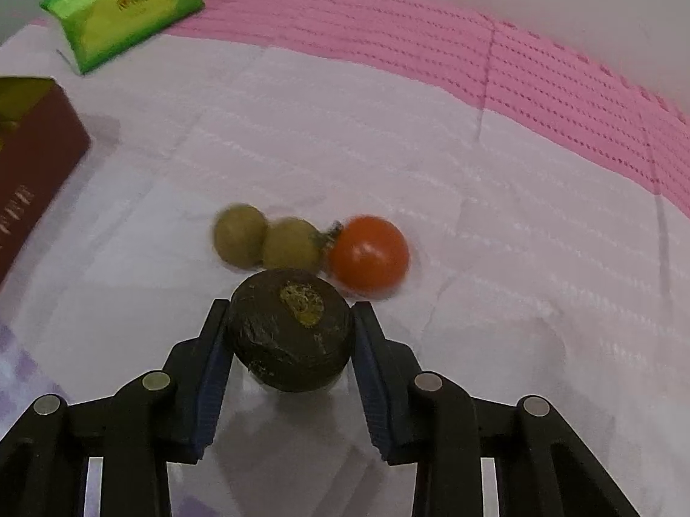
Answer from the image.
> the dark avocado near (289, 324) how wide
3.7 cm
> Give me the range from the camera to the red tomato near (371, 253).
13.5 cm
